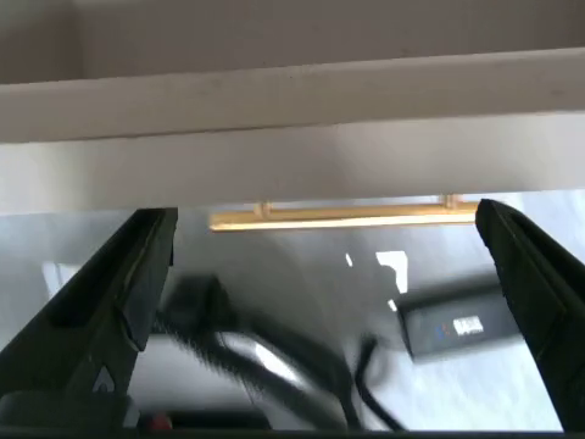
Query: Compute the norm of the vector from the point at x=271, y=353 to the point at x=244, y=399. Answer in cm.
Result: 6.3 centimeters.
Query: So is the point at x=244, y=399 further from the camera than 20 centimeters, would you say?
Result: Yep.
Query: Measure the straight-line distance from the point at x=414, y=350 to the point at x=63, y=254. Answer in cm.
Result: 60.5 centimeters.
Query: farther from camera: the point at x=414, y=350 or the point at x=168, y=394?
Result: The point at x=414, y=350.
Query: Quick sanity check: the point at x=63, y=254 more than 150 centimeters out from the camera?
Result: Nope.
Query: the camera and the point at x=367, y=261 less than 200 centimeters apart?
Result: Yep.
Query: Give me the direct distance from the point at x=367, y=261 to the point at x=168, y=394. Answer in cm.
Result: 34.3 centimeters.
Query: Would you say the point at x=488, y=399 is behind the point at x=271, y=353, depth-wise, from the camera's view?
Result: Yep.
